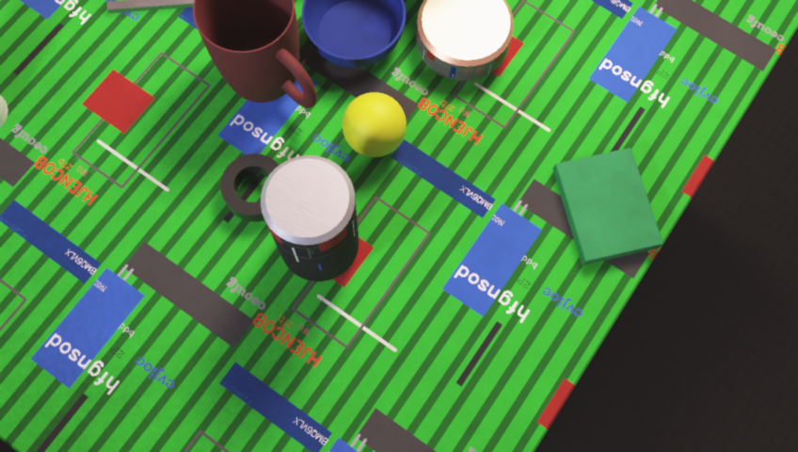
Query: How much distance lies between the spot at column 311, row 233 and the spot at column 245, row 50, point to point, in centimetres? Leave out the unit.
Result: 25.0
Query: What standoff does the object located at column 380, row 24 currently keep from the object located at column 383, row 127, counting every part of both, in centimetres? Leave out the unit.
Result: 3.0
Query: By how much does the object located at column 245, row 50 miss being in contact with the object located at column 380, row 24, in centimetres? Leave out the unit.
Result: 0.8
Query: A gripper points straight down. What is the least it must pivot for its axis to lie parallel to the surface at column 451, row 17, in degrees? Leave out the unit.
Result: 90
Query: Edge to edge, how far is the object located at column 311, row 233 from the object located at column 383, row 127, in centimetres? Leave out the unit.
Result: 4.7
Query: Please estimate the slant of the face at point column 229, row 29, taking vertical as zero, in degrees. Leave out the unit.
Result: 6
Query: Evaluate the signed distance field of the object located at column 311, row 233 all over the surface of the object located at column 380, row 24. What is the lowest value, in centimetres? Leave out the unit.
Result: 12.2
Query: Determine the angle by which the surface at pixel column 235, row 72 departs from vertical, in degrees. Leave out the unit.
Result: 2
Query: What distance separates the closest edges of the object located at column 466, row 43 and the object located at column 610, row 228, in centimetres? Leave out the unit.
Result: 10.3
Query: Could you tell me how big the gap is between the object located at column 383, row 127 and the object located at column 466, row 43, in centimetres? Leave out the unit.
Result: 5.5
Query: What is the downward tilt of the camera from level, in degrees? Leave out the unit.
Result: 73
